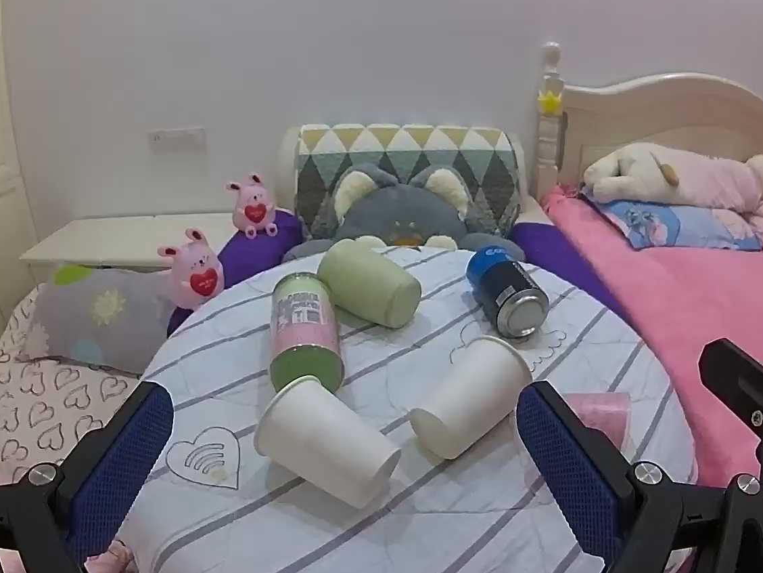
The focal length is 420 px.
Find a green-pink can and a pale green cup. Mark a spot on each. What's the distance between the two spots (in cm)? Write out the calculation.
Green-pink can: pixel (308, 331), depth ≈ 35.5 cm
Pale green cup: pixel (368, 290), depth ≈ 44.7 cm
Gap across the image ≈ 6.5 cm
Depth gap = 44.7 - 35.5 = 9.2 cm
Distance = sqrt(gap across the image^2 + depth gap^2) = sqrt(6.5^2 + 9.2^2) = 11.3 cm
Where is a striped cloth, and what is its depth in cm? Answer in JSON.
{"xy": [352, 565], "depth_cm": 21.8}
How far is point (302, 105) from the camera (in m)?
1.31
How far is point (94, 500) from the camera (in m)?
0.06
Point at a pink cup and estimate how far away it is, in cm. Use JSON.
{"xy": [602, 412], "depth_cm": 25.0}
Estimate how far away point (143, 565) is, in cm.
21.2
